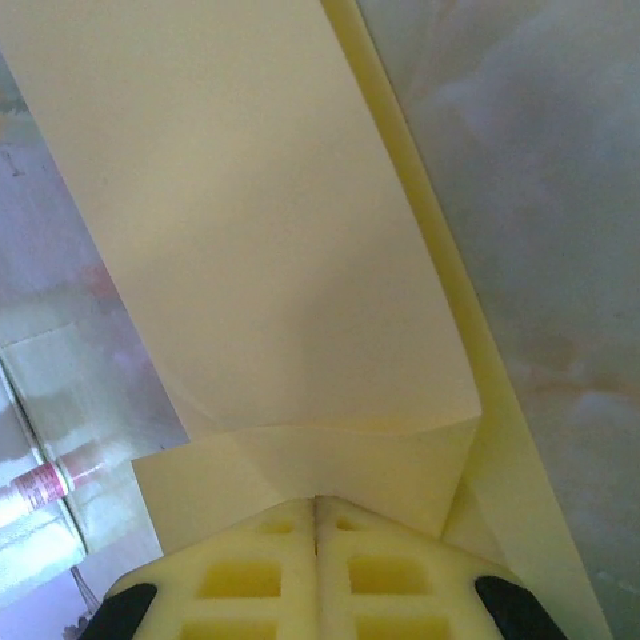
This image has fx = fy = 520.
end effector line-up move for the paper at (238, 240): Left: 0.5 in; up: 1.9 in.
remaining gripper advance to the paper at (238, 240): 0.4 in.
